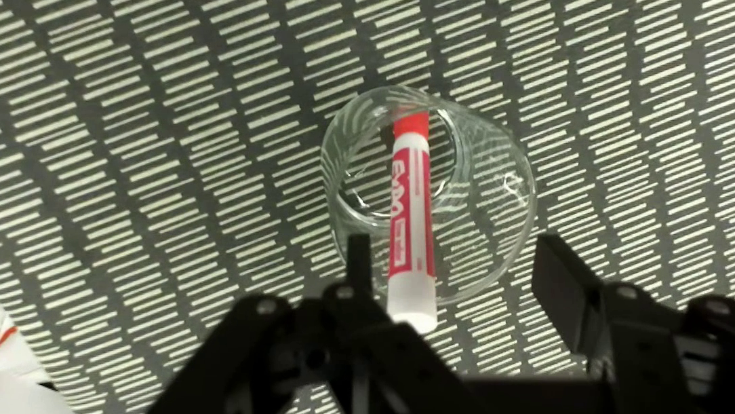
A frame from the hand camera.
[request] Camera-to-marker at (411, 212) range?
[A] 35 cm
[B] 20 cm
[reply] B
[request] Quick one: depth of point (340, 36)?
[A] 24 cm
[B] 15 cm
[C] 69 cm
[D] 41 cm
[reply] A
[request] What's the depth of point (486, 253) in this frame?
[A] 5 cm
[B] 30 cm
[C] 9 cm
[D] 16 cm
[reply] B
